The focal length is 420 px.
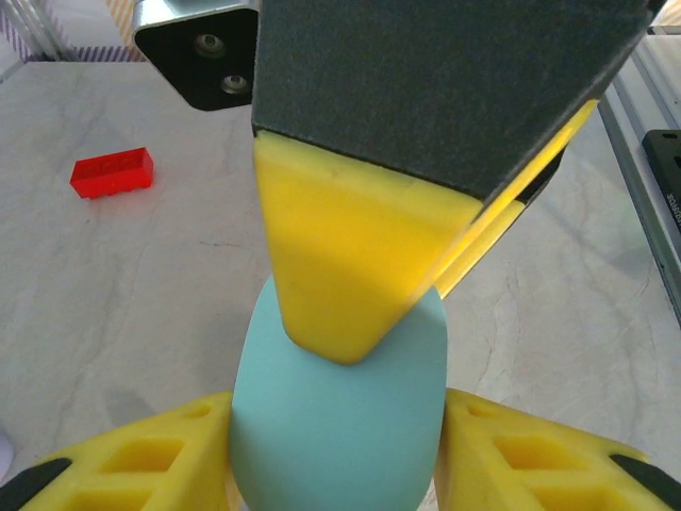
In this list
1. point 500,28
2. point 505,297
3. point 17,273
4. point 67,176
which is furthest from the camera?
point 67,176

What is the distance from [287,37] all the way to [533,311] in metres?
0.262

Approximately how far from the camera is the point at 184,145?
41.7 centimetres

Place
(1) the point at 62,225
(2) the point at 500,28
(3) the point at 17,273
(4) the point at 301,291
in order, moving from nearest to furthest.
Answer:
(2) the point at 500,28
(4) the point at 301,291
(3) the point at 17,273
(1) the point at 62,225

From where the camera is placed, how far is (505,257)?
0.297 m

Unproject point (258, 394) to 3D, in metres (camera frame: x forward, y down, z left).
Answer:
(0.078, 0.026, 0.014)

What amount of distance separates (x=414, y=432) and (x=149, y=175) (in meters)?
0.369

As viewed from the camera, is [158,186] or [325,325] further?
[158,186]

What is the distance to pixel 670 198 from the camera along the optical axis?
31.3cm

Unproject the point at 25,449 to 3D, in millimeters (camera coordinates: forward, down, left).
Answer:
(241, 112, 180)

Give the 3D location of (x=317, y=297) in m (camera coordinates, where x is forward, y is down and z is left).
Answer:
(0.070, 0.007, 0.003)

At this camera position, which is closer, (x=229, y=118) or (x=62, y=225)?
(x=62, y=225)

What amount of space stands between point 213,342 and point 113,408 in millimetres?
69

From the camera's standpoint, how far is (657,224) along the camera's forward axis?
0.305m

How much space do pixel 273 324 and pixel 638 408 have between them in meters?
0.239

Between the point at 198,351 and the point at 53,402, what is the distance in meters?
0.092

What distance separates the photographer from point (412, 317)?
0.079 metres

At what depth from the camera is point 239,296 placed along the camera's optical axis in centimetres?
29.5

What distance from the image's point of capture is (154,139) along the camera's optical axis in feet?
1.402

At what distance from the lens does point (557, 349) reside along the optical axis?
0.251 m

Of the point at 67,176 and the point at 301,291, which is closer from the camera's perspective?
the point at 301,291

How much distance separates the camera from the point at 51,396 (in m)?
0.260

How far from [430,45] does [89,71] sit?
63.4cm
